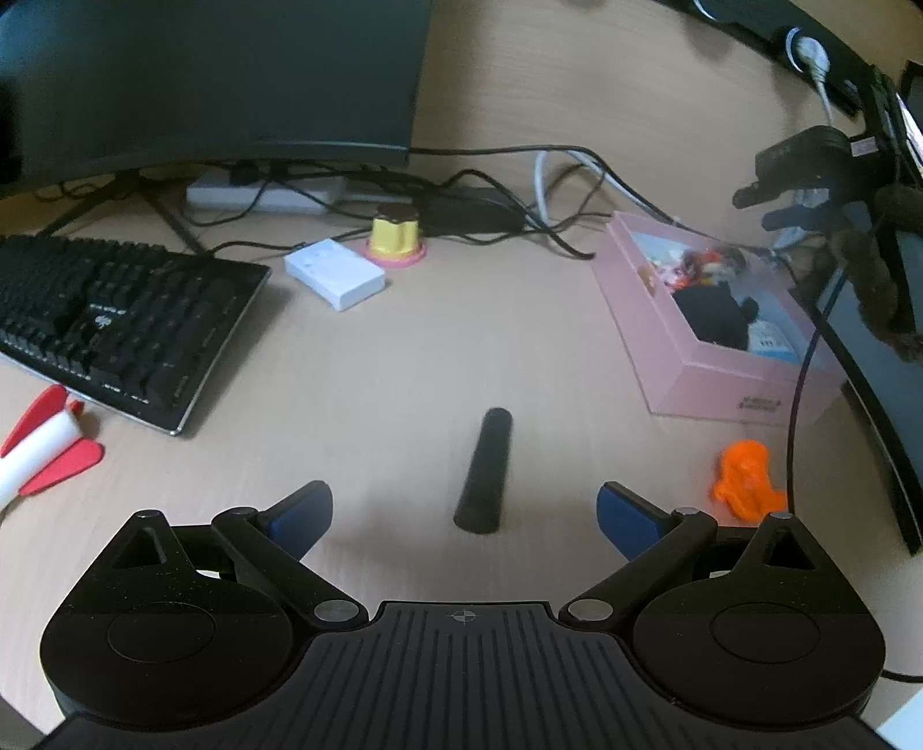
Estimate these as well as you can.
If you stood facing the lens, would the orange figurine be on your right compared to the yellow cup-shaped toy?
(A) no
(B) yes
Answer: A
With two side-by-side cameras at this spot, which would have the smaller pixel offset between views: the black cylinder seen at x=486, y=472 or the yellow cup-shaped toy?
(A) the yellow cup-shaped toy
(B) the black cylinder
Answer: A
Is less or more of the orange figurine found on the photo's left half than on its right half?
(A) more
(B) less
Answer: B
If objects were handed over in order from the top of the image to the bottom, which of the orange figurine or the yellow cup-shaped toy would be handed over last?
(A) the orange figurine
(B) the yellow cup-shaped toy
Answer: A
